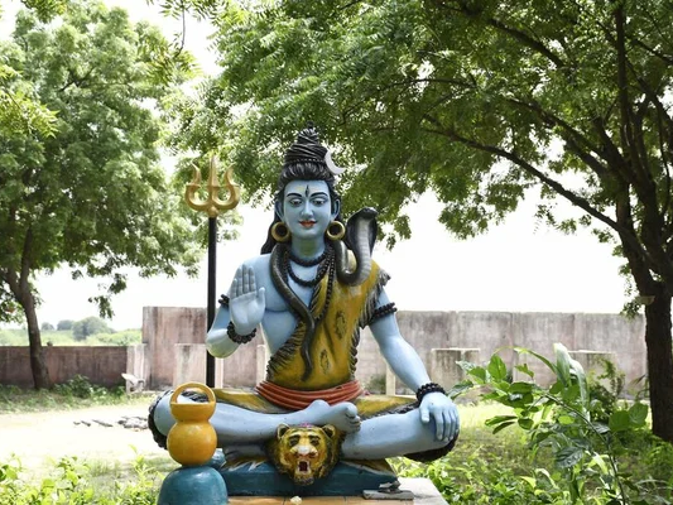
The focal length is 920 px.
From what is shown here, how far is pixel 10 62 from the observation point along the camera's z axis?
51.8ft

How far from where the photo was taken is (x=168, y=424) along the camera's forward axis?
4245 millimetres

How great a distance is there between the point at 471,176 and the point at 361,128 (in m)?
3.83

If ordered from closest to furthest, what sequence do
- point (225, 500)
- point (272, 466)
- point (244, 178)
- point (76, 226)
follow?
1. point (225, 500)
2. point (272, 466)
3. point (244, 178)
4. point (76, 226)

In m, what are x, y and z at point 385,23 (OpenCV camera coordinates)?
(0.35, -1.63, 6.55)

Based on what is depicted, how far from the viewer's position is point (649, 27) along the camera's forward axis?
715 cm

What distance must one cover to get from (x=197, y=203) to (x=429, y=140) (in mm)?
4486

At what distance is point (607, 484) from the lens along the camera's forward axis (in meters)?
3.85

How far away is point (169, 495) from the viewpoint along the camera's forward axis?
11.4ft

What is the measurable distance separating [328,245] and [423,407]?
94cm

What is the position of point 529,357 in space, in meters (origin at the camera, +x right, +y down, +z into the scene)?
(3.22, 1.76, 15.36)

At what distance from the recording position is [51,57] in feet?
53.2

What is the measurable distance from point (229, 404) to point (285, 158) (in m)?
1.24

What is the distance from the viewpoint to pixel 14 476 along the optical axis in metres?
5.30

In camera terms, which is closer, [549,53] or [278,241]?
[278,241]

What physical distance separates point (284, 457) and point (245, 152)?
10.9 ft

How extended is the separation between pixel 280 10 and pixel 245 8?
39 centimetres

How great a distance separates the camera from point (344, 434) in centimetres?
426

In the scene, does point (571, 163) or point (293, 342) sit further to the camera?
point (571, 163)

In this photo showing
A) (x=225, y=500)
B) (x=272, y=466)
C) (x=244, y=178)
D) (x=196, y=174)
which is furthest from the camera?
(x=244, y=178)

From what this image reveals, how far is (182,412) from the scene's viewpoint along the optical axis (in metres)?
3.56

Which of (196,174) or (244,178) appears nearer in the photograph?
(196,174)

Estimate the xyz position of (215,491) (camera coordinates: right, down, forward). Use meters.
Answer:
(-0.46, 0.91, 3.50)
